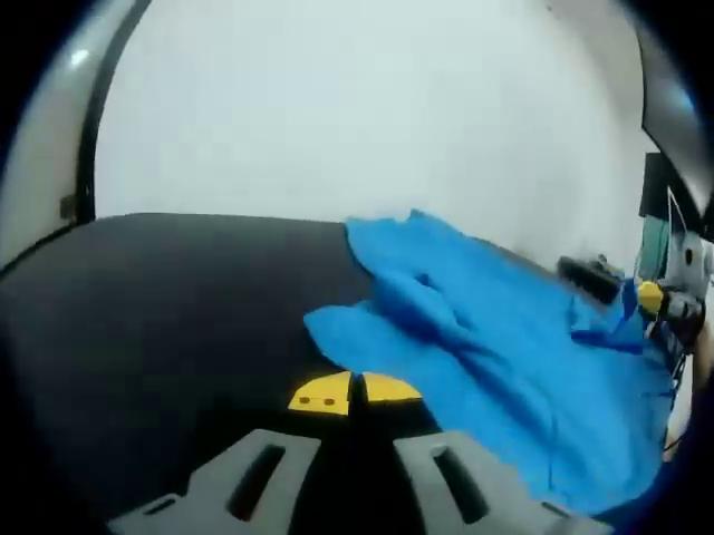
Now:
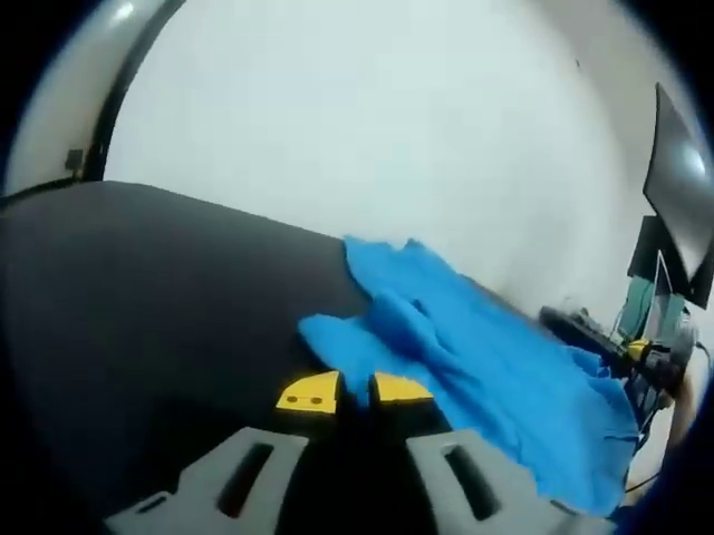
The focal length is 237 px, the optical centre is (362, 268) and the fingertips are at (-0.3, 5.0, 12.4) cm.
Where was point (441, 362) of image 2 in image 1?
[458, 342]
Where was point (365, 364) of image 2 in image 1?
[376, 353]
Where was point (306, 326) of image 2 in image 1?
[312, 320]
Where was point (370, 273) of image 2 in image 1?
[376, 253]
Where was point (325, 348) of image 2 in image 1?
[334, 341]
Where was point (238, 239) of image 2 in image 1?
[233, 246]
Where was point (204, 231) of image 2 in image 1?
[199, 245]
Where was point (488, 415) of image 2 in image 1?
[516, 395]
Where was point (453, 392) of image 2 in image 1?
[475, 374]
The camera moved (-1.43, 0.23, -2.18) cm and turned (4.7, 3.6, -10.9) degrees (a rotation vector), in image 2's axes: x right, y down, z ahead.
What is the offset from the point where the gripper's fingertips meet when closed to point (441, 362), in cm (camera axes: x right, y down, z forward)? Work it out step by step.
Match in image 1: (458, 342)
Lens distortion: too large to triangulate
Depth by eye ≈ 17.2 cm
Right of the camera ≈ 6.3 cm
Down from the camera ≈ 7.6 cm
From the fingertips = (right, down, depth) − fingertips = (6.3, 7.6, 17.2) − (-0.3, 5.0, 12.4) = (6.6, 2.6, 4.8) cm
Would closing now pinch that exact spot? no
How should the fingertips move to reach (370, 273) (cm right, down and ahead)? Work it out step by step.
Match in image 1: (376, 253)
Lens distortion: small
With the camera's turn undone = (376, 253) rotated by (-4.7, -3.6, 10.9) degrees = (362, 274)
Parallax in x = 362 − 370 = -8 px, too small to triangulate
Depth by eye ≈ 36.6 cm
Right of the camera = (x − centre x) × depth ÷ focal length = (370 − 362) × 36.6 ÷ 237 = 1.2 cm
Down from the camera = (y − centre y) × depth ÷ focal length = (273 − 268) × 36.6 ÷ 237 = 0.8 cm
From the fingertips = (right, down, depth) − fingertips = (1.2, 0.8, 36.6) − (-0.3, 5.0, 12.4) = (1.5, -4.2, 24.2) cm
Would closing now pinch that exact spot? no
